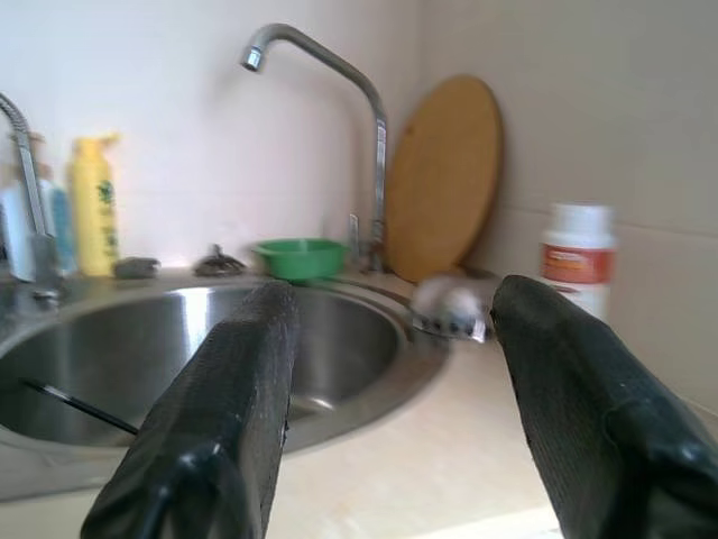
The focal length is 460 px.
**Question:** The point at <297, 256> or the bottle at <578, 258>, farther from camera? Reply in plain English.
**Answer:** Depth comparison of the point at <297, 256> and the bottle at <578, 258>: the farther is the point at <297, 256>.

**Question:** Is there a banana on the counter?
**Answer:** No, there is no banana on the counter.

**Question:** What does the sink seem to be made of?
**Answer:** Stainless steel

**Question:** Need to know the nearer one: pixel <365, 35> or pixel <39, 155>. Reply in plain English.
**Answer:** Comparing pixel <365, 35> with pixel <39, 155>, the nearer to the camera is pixel <39, 155>.

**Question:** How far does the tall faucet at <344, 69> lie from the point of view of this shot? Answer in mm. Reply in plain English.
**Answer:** The depth at the tall faucet at <344, 69> is 614 millimetres.

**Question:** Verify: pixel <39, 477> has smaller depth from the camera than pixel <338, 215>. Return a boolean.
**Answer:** true

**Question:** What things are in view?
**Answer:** Sink, faucets, bottles, green bowl, round board, gripper fingers

